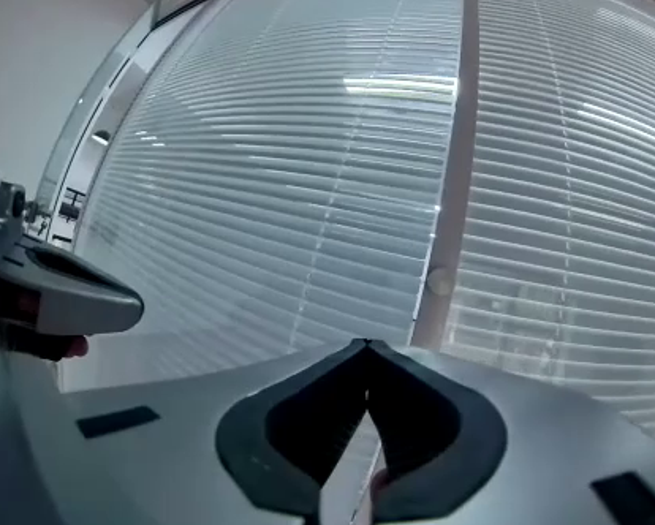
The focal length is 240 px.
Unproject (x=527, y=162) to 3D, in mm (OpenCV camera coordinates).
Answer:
(250, -119, 219)

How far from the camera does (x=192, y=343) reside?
37.5 cm

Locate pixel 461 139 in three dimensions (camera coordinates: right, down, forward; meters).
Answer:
(0.170, -0.154, 0.249)

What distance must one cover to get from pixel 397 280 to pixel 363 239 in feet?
0.219

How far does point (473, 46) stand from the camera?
249mm

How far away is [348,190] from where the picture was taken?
0.310m

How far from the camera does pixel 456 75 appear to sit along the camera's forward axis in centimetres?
26.4

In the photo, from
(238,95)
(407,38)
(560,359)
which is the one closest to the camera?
(560,359)

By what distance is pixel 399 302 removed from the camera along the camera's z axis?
0.268 m

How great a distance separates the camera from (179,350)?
15.15 inches

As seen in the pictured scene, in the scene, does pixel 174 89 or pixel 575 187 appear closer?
pixel 575 187

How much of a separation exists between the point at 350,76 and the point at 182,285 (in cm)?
46.4

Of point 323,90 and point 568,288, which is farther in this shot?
point 323,90

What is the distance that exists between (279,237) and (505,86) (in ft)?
1.346

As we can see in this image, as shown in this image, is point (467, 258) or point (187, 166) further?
point (187, 166)

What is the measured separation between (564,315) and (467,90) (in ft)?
1.067

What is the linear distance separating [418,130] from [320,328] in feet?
0.970

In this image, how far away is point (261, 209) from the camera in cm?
35.7

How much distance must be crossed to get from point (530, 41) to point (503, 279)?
43.2cm

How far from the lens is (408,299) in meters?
0.263

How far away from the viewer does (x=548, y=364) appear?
0.635 feet

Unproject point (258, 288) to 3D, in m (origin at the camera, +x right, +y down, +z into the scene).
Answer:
(-0.097, 0.038, 0.341)

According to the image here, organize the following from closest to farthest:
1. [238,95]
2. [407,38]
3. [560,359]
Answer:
[560,359]
[407,38]
[238,95]
